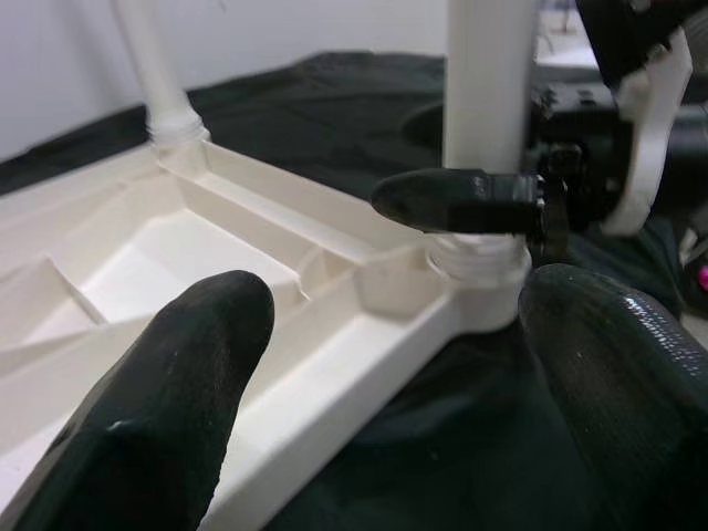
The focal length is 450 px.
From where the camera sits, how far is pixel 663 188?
0.592 feet

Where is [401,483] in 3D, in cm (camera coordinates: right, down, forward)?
(1.8, 9.4, 19.3)

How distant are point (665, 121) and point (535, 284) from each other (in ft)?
0.373

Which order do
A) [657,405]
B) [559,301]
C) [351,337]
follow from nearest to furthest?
[657,405] < [559,301] < [351,337]

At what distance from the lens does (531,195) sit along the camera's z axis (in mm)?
189

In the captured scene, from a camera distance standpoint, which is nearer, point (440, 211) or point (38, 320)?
point (440, 211)

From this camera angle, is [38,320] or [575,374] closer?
[575,374]

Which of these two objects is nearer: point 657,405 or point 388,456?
point 657,405

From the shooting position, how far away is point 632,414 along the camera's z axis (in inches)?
2.57

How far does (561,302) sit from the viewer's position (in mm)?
85

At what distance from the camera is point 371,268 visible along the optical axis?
0.836 feet

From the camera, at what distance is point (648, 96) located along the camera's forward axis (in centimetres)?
16.2

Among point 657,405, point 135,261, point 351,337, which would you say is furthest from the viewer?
point 135,261

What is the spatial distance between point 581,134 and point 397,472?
16.3 centimetres

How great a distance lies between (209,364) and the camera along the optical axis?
69 millimetres

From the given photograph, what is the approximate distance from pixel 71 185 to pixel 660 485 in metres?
0.427

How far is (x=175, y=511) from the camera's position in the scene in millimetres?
64

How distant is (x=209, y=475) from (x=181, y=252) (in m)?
0.281

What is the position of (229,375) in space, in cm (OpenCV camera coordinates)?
(-2.2, 1.9, 7.8)

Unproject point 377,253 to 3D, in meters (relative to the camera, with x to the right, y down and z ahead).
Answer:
(0.012, -0.007, 0.281)

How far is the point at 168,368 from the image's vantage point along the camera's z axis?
6.3 centimetres

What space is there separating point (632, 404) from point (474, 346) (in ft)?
0.624

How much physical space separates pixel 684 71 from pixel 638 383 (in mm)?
140
